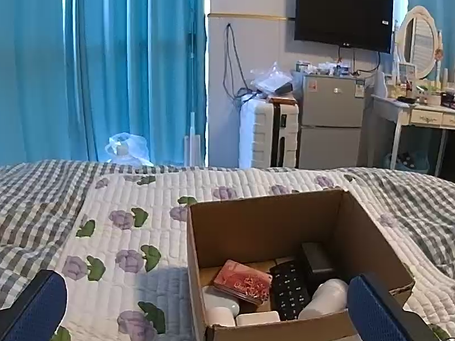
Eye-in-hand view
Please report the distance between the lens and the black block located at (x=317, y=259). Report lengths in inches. 16.3 in
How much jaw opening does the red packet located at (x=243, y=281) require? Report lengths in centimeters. 6.9 cm
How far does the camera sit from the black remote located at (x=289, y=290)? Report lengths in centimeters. 40.3 cm
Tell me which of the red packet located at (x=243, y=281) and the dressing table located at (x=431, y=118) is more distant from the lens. the dressing table
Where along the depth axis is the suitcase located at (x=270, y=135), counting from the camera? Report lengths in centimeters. 180.6 cm
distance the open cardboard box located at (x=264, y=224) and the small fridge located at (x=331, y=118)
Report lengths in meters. 1.592 m
